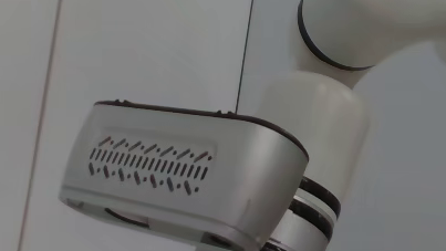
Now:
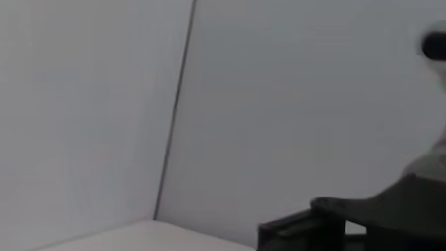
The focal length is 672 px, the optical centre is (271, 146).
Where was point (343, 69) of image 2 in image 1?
[377, 196]
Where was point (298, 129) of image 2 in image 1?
out of view
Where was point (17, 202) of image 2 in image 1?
out of view
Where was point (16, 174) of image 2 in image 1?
out of view
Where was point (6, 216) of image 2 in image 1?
out of view
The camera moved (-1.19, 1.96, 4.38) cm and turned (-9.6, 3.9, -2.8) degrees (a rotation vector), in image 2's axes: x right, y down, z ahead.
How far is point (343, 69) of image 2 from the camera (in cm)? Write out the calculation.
Match in image 1: (377, 196)
Lens distortion: small
With the camera's turn undone = (377, 196) rotated by (9.6, -3.9, 2.8) degrees = (331, 87)
Shift in y = 87 − 69 = 18 px
Pixels from centre = 87 − 146 = -59 px
Depth = (focal length × move down − pixels from centre × move ahead) / shift = (672 × 1.96 − (-59) × 4.38) / 18 = (1317.12 − (-258.42)) / 18 = 1575.54 / 18 = 87.5 cm
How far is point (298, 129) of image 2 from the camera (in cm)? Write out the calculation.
Match in image 1: out of view, so can't triangulate
Estimated depth ≈ 90.8 cm
